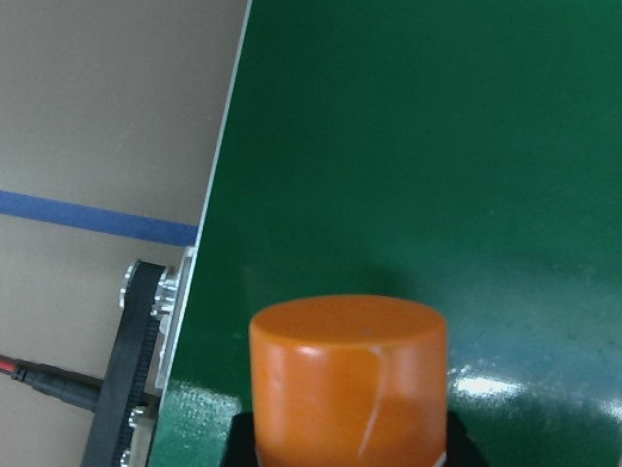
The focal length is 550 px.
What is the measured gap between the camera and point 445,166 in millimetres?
172

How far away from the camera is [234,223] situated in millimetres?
171

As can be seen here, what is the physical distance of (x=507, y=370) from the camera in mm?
174

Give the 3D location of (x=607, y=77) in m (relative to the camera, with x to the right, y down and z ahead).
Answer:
(0.090, -0.048, 0.171)

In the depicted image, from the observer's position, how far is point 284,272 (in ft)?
0.564

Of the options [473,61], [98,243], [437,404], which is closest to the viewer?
[437,404]

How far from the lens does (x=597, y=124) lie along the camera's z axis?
0.564 feet

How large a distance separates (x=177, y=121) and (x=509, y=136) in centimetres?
13.6

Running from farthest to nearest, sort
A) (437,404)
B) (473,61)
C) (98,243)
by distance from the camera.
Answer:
(98,243) > (473,61) > (437,404)

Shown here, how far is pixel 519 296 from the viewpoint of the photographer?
6.81 inches

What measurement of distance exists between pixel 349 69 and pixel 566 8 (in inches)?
2.70

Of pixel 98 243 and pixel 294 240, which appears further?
pixel 98 243

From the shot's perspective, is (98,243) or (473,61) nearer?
(473,61)

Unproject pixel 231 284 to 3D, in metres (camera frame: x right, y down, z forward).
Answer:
(-0.025, 0.016, 0.172)

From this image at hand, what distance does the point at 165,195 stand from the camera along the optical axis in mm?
239

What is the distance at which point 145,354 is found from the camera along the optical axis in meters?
0.195

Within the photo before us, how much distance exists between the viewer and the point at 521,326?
6.82 inches

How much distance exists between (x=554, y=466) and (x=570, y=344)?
0.130ft

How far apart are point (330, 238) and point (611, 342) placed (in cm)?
9.4

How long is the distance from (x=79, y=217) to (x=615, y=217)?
205mm

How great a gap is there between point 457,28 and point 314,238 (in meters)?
0.077

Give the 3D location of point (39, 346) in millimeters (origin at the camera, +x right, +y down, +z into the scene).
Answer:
(-120, 50, 242)

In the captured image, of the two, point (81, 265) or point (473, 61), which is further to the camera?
point (81, 265)
